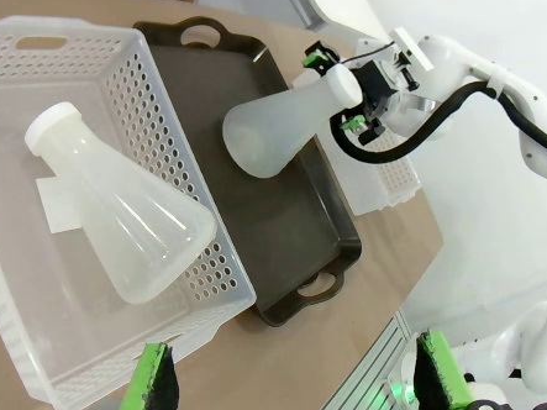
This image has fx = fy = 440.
I'd like the distance from the camera to the surface at column 264, row 405.
456 millimetres
How distant is the surface at column 17, row 369 from the surface at column 264, row 405?
274 millimetres
which one is more distant the surface at column 437, row 297 or the surface at column 336, row 382
the surface at column 437, row 297
Give the depth of the surface at column 437, row 353 relative to the camera.
121 millimetres
Distance of the surface at column 17, row 369 from camera < 700 millimetres? Yes or no?
yes
is the surface at column 125, row 162 more distant from the lens than the surface at column 534, row 229
Yes or no?
no
If I drew a straight line from the surface at column 125, row 162 to the surface at column 534, row 229, how long would it be?
1520 millimetres
